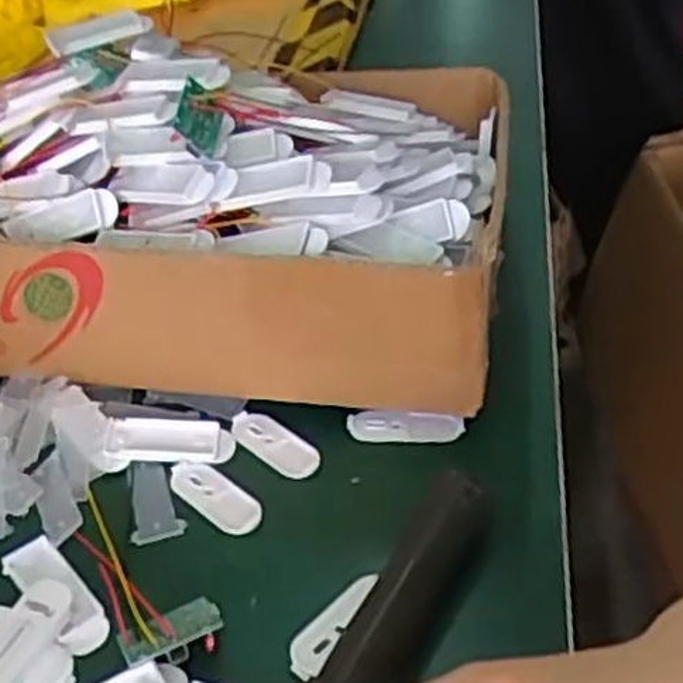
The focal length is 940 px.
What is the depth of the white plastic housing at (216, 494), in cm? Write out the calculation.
Opposite edges: (172, 466), (256, 528)
True span ~ 4.5 cm
Span in pixels = sqrt((256 - 172)**2 + (528 - 466)**2) = 104 px
Distance from the camera = focal length * true span / span in pixels = 940 * 4.5 / 104 = 40.7 cm
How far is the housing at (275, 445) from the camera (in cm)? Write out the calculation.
Opposite edges: (233, 417), (315, 473)
True span ~ 4.4 cm
Span in pixels = sqrt((315 - 233)**2 + (473 - 417)**2) = 99 px
Distance from the camera = focal length * true span / span in pixels = 940 * 4.4 / 99 = 41.8 cm
